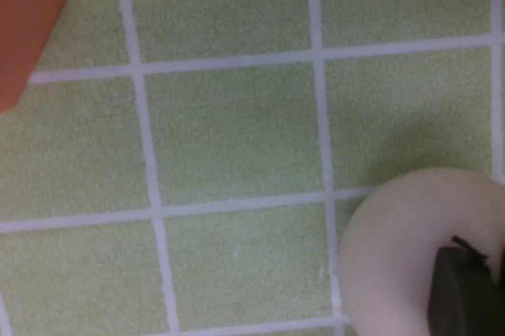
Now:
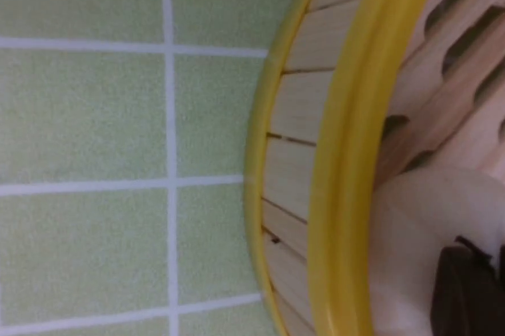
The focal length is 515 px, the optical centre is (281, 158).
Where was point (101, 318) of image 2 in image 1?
[416, 46]
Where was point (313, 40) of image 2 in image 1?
out of view
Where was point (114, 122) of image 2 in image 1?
out of view
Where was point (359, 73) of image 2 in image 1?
out of view
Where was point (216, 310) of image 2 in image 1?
out of view
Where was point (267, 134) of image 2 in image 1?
out of view
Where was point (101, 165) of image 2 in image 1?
out of view
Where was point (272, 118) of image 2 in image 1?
out of view
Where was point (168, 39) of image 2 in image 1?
out of view
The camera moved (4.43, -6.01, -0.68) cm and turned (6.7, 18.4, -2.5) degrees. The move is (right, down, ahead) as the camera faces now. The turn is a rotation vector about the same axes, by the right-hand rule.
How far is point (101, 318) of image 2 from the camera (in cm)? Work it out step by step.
Same point in image 1: (416, 46)
Lens distortion: small
Without the rotation = (416, 46) rotated by (-6.7, -18.4, 2.5) degrees = (250, 113)
Shift in y = 113 - 318 = -205 px
Pixels from centre = 113 - 158 = -45 px
Depth = (focal length × move down - pixels from centre × move ahead) / shift = (515 × (-6.01) - (-45) × (-0.68)) / (-205) = (-3095.15 - 30.6) / (-205) = -3125.75 / (-205) = 15.2 cm
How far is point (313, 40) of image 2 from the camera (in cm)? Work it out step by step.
Same point in image 1: out of view, so can't triangulate
Depth by eye ≈ 13.4 cm
